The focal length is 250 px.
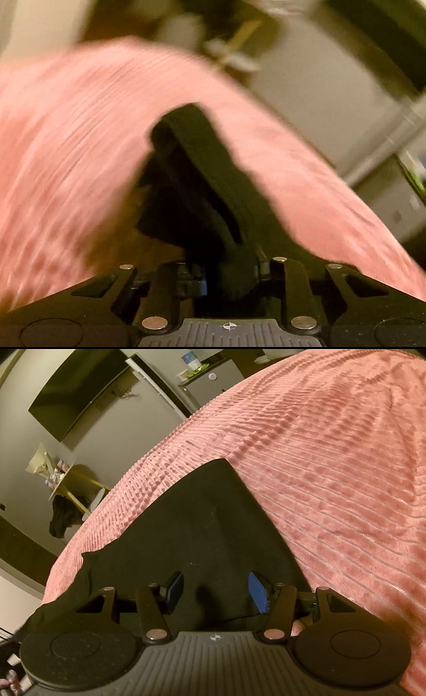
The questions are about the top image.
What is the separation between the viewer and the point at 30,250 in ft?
0.513

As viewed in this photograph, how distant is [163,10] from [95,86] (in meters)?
2.066

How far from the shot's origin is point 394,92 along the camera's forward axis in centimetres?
138.5

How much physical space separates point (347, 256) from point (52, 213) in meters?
0.442

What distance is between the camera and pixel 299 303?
6.4cm

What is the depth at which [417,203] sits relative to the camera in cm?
118.5

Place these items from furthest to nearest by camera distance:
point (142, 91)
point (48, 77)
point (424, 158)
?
point (424, 158) → point (142, 91) → point (48, 77)

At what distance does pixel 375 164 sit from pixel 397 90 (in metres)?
0.586

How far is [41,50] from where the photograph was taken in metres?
0.945

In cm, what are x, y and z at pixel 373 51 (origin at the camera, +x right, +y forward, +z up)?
(109.3, 134.1, 87.2)

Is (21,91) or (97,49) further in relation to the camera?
(97,49)

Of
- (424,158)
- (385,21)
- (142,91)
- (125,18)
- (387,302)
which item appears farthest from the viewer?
(125,18)

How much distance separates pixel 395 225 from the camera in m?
1.310

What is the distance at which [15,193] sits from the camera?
17.4 centimetres

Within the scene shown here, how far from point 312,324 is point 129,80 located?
1.343 ft

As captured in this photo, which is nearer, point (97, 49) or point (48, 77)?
point (48, 77)

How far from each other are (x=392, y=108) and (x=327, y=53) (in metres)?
0.621

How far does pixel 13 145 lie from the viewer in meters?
0.199

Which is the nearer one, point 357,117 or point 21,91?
point 21,91

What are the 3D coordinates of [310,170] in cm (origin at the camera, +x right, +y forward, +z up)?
(20.2, 50.2, 0.8)

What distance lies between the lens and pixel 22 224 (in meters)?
0.164

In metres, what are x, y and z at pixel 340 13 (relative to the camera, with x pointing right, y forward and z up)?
(0.824, 1.268, 1.080)

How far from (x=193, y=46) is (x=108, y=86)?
1.530 metres
